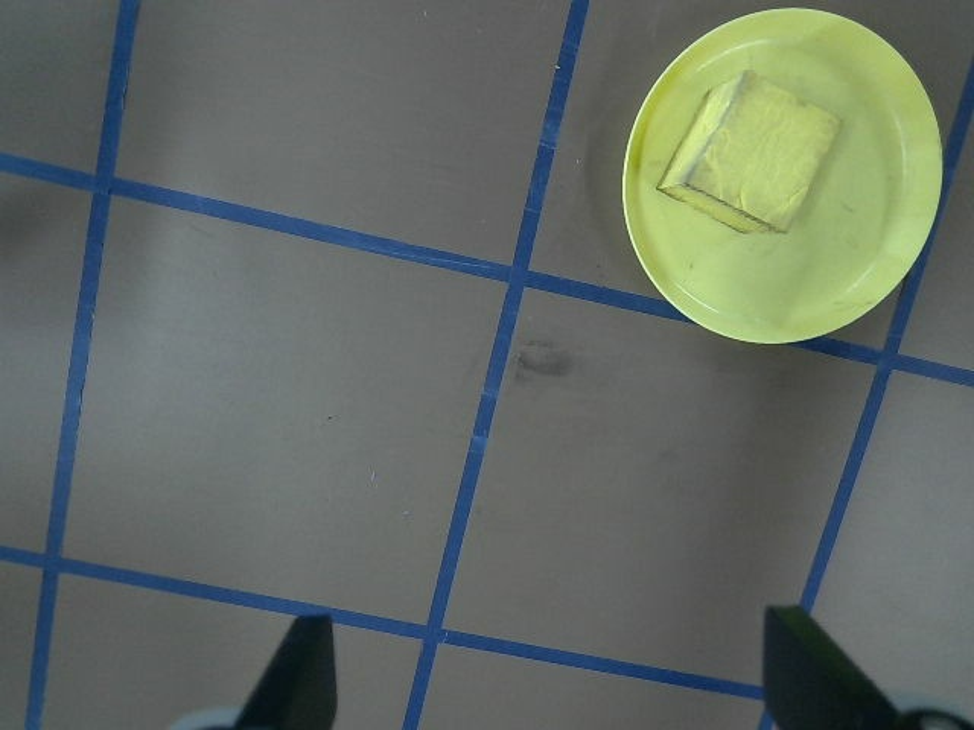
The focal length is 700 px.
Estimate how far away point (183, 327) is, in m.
0.417
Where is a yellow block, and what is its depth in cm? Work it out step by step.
Location: (749, 149)
Edge pixels: (691, 123), (810, 186)
Size in the image = √((810 − 691)² + (186 − 123)²) = 135 px
Actual size ≈ 7.4 cm
Depth = focal length × actual size / size in the image = 700 × 7.4 / 135 = 38.4 cm
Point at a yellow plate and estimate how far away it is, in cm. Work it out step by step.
Location: (851, 274)
Edge pixels: (623, 175), (941, 175)
Size in the image = 941 − 623 = 318 px
Actual size ≈ 18.3 cm
Depth = focal length × actual size / size in the image = 700 × 18.3 / 318 = 40.3 cm
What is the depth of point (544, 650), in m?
0.465
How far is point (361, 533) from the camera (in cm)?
44.4
